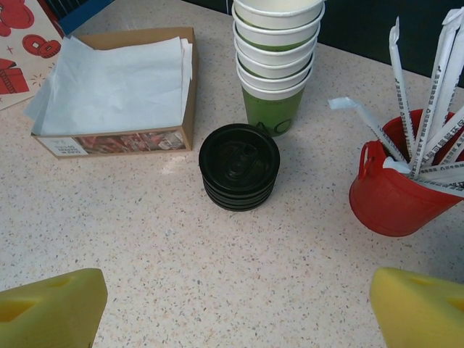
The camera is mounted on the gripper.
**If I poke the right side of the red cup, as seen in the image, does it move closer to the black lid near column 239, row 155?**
yes

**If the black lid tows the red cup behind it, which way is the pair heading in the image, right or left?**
left

